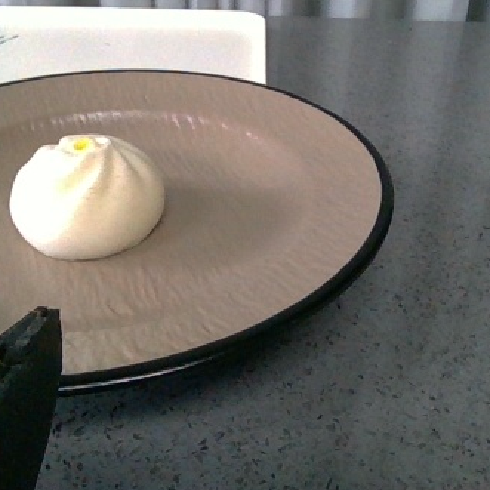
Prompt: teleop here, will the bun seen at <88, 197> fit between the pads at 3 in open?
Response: Yes

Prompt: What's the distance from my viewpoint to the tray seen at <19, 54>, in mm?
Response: 521

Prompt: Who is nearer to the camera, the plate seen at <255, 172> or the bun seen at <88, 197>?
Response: bun

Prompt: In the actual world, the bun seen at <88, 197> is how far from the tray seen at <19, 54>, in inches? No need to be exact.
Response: 14

